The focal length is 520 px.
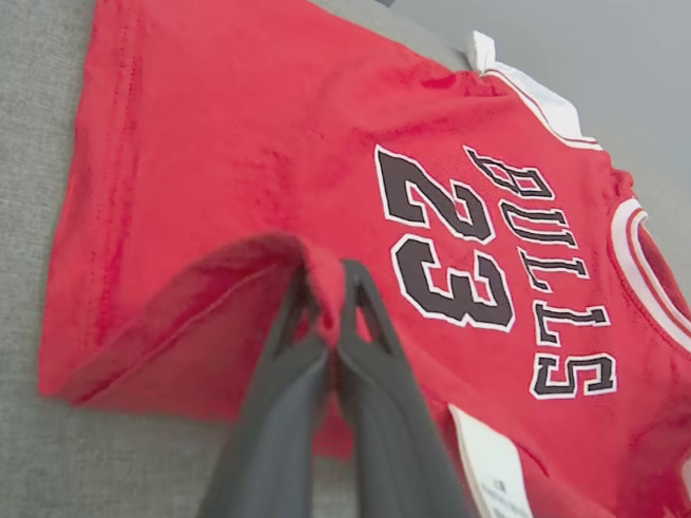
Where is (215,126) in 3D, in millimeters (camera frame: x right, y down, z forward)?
(-54, -55, 213)

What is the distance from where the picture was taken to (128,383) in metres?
0.144

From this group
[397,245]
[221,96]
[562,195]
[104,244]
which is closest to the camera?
[104,244]

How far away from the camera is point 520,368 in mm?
263

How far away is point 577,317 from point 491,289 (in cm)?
7.3

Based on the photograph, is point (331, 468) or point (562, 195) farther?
point (562, 195)

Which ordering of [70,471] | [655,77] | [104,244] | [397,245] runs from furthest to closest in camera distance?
[655,77] → [397,245] → [104,244] → [70,471]

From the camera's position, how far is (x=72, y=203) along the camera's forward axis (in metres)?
0.168

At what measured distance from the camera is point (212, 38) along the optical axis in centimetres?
23.4

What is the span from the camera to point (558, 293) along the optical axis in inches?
12.17

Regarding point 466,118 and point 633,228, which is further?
point 633,228

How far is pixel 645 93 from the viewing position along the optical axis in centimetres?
83.5

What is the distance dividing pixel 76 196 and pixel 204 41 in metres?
0.102

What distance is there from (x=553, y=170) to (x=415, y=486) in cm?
34.7

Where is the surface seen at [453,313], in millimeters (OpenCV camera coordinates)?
(51, 26, 247)

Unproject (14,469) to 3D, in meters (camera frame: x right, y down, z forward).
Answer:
(-0.088, 0.056, 0.136)

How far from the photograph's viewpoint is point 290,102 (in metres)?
0.245

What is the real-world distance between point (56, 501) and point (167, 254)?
7.9cm

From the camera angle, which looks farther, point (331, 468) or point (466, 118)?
point (466, 118)

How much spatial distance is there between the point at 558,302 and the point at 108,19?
0.893ft

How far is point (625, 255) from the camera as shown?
0.360m

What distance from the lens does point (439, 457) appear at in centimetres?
6.6

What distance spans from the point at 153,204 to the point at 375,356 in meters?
0.131
